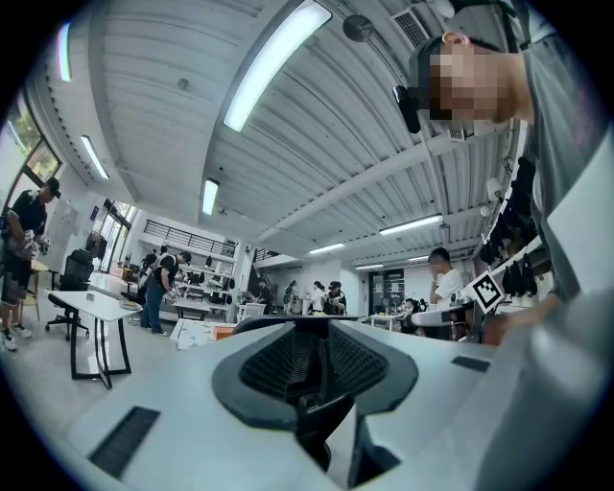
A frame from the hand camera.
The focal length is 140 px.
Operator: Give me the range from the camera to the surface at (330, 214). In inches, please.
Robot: roughly 120.5 in
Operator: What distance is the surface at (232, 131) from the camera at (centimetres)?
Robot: roughly 138.8 cm
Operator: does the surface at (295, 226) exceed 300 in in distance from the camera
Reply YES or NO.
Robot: NO
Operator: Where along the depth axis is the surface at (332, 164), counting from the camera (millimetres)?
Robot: roughly 1852 mm
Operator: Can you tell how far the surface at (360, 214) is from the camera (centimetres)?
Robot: roughly 293.4 cm
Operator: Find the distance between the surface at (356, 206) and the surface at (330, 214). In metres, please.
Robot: roughly 0.591 m
